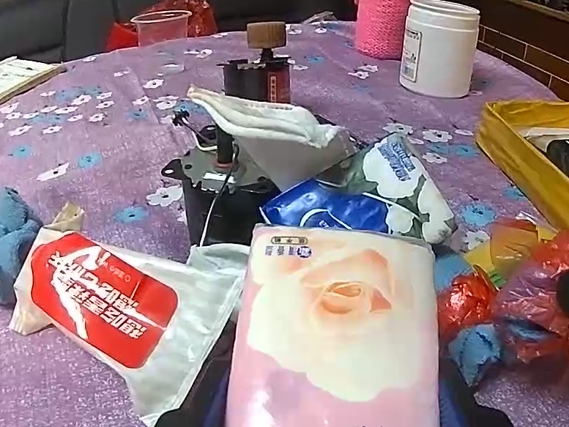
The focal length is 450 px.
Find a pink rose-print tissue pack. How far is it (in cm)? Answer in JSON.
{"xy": [332, 414], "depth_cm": 9.8}
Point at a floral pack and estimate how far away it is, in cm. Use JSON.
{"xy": [381, 190], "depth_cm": 19.3}
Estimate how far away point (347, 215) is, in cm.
18.9
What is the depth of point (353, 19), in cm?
150.5
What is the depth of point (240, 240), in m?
0.224
